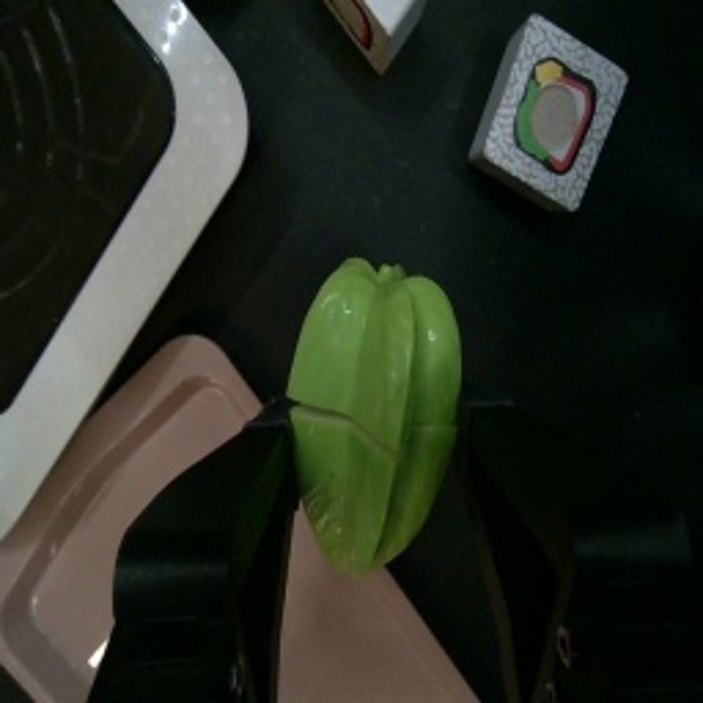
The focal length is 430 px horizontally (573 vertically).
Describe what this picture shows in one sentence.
A dark gripper is around a shiny, ridged star fruit above a dark surface, with a tray, a white-edged appliance and two patterned boxes or blocks nearby.
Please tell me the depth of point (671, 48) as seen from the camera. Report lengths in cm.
15.6 centimetres
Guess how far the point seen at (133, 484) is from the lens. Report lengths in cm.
16.8 centimetres
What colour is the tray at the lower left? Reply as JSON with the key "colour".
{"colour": "pink"}
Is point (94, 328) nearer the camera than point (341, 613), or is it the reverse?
point (94, 328)
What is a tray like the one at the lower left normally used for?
Holding or carrying things, such as food
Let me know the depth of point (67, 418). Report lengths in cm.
15.0 centimetres
